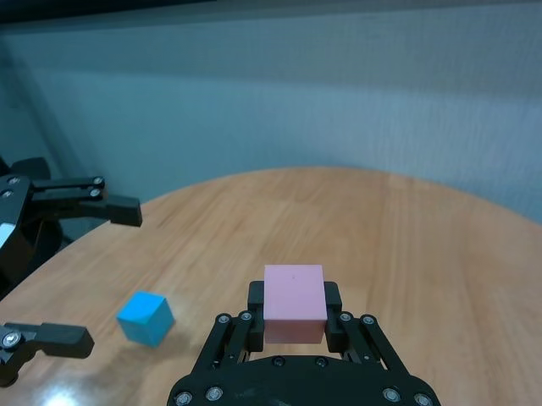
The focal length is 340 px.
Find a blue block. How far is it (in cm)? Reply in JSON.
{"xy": [146, 319], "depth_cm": 26.7}
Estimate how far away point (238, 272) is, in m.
0.346
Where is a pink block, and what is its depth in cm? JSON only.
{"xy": [294, 296], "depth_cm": 15.0}
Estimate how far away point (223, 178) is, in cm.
52.6
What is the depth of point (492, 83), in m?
0.365
